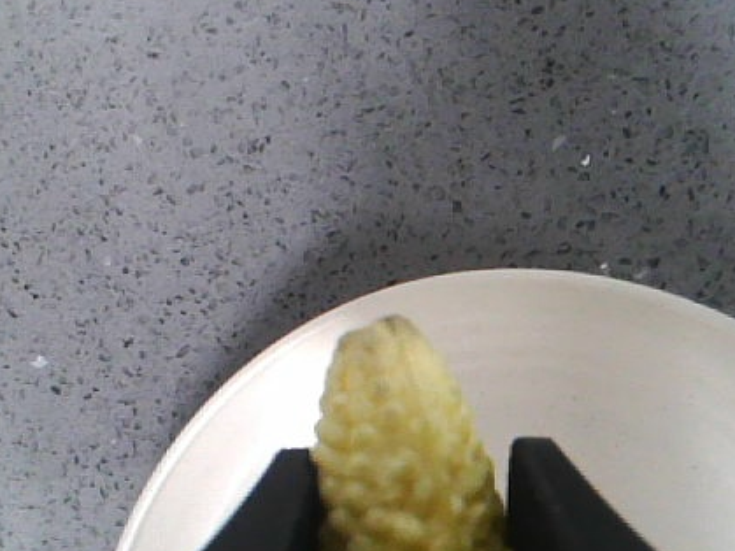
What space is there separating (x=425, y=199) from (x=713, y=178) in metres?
0.067

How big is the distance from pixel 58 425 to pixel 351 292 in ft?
0.296

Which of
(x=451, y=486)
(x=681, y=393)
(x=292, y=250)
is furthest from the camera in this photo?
(x=292, y=250)

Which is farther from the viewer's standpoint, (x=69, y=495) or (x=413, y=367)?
(x=69, y=495)

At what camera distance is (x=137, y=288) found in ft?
0.775

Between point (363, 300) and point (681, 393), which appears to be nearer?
point (681, 393)

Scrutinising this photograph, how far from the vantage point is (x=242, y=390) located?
0.669 ft

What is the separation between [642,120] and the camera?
0.202 m

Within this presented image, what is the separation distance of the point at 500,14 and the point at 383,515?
147 mm

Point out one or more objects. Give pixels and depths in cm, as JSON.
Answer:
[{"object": "white plate", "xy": [714, 427], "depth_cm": 17.2}]

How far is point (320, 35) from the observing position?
0.230 metres

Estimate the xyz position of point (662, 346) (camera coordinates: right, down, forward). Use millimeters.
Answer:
(60, 14, 173)

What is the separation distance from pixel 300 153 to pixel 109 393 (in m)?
0.082

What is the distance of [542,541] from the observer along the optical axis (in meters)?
0.095

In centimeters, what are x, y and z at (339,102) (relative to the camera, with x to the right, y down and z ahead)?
(-0.7, -4.5, 22.7)

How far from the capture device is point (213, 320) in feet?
0.749

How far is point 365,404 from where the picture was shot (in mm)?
111

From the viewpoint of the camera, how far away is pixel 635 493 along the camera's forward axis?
0.181 metres
